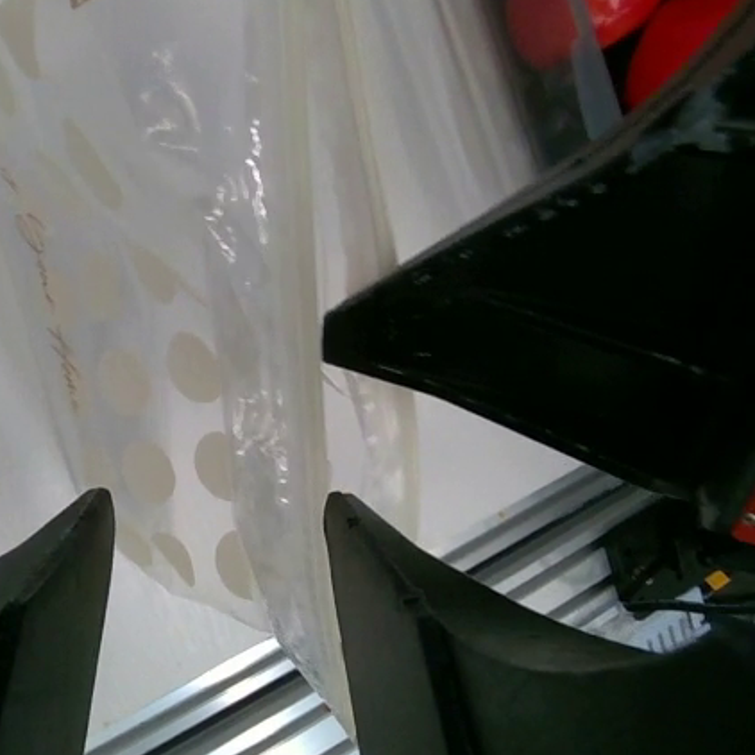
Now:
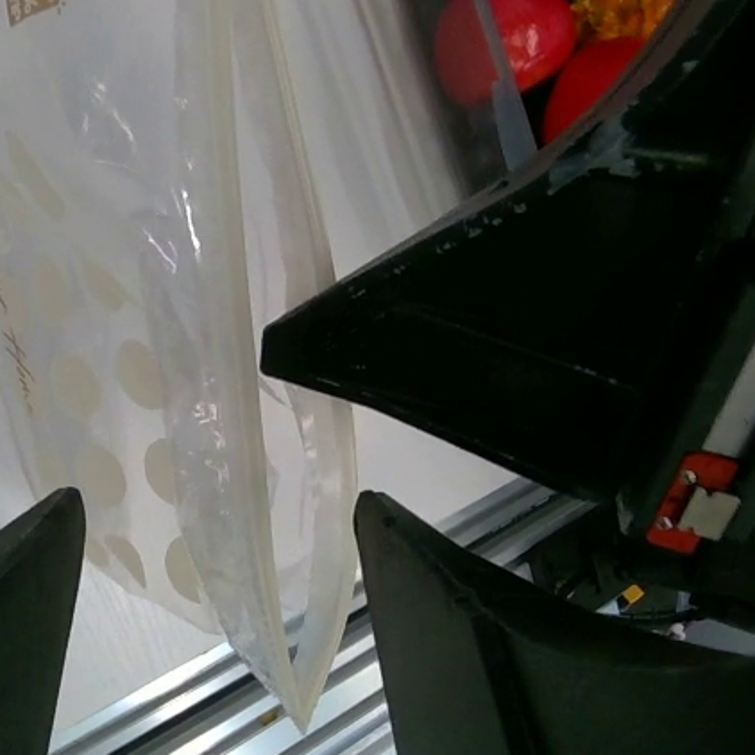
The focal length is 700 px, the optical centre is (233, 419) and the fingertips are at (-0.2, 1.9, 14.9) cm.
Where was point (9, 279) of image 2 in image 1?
[57, 275]
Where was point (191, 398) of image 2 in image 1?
[249, 388]
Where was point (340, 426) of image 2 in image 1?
[403, 415]
